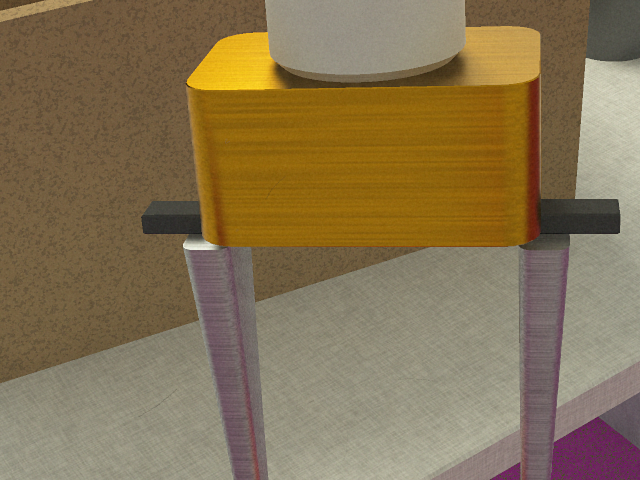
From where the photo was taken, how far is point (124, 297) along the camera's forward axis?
78.1cm

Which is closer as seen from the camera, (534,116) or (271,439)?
(534,116)

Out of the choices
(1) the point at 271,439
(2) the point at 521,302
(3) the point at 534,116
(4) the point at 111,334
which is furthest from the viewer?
(4) the point at 111,334

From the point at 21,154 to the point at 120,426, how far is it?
0.159 m

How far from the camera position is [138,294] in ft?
2.573

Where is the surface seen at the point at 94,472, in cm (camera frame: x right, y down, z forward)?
(-11.9, 12.3, 71.6)

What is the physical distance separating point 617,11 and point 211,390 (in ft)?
1.504

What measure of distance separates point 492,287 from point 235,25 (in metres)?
0.234

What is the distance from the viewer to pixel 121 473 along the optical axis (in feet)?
2.345

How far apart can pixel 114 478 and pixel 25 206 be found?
5.97 inches

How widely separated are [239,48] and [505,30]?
74 millimetres

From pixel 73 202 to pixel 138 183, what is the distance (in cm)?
3.7

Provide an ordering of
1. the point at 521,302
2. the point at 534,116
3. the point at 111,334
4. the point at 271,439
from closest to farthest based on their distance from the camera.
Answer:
the point at 534,116
the point at 521,302
the point at 271,439
the point at 111,334

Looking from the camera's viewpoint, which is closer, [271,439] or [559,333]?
[559,333]

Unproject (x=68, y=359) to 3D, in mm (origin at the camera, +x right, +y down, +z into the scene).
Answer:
(-147, 70, 788)

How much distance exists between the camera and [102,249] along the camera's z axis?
0.757m

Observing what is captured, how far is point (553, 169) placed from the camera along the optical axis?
2.855ft

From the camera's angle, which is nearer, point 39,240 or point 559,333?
point 559,333

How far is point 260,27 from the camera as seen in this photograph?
2.369 feet

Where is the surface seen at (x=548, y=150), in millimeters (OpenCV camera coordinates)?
(145, -57, 859)

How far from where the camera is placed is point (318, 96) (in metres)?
0.339

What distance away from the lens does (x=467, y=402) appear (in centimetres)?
74.5

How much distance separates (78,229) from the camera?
2.437 ft
